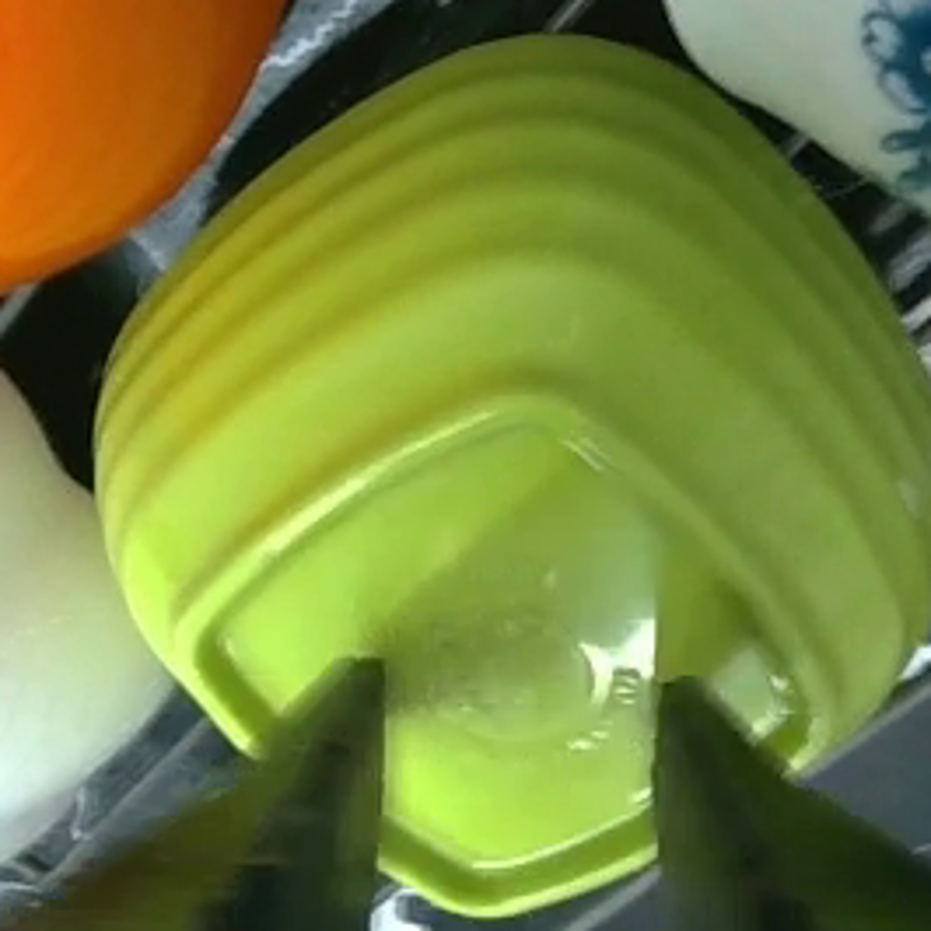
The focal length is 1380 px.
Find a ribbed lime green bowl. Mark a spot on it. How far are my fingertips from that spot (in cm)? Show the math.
Where the fingertips would meet: pixel (511, 701), depth: about 14.9 cm
Ribbed lime green bowl: pixel (516, 421), depth: about 13.1 cm
Forward = object depth - fingertip depth = 13.1 - 14.9 = -1.8 cm
Right of the fingertips: about 0.1 cm
Down from the fingertips: about -2.9 cm
Total distance = sqrt(forward^2 + right^2 + down^2) = sqrt((-1.8)^2 + 0.1^2 + (-2.9)^2) = 3.4 cm
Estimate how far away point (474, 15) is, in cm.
17.9
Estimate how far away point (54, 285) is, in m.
0.204
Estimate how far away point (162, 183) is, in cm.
15.4
